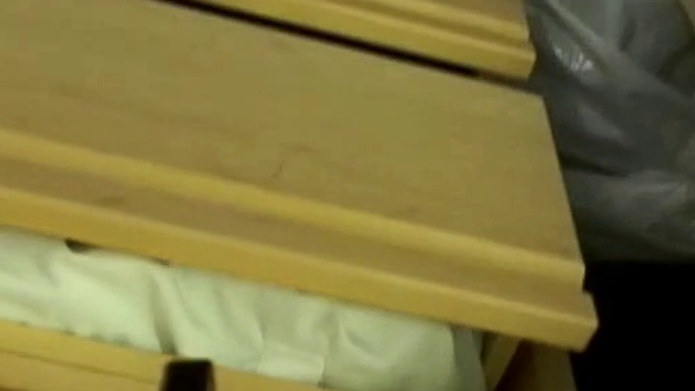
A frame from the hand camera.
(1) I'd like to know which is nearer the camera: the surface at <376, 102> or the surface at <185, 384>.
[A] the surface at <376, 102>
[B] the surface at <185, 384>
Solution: B
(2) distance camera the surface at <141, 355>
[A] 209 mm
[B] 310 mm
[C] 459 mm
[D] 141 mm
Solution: C
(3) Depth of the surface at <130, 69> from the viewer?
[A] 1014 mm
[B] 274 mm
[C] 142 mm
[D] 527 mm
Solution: D
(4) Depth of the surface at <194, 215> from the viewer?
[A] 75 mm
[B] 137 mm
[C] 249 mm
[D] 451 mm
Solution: D
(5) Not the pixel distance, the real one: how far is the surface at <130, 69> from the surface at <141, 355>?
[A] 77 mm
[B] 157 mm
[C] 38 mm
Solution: B
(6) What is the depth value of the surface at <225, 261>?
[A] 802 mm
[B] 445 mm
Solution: B
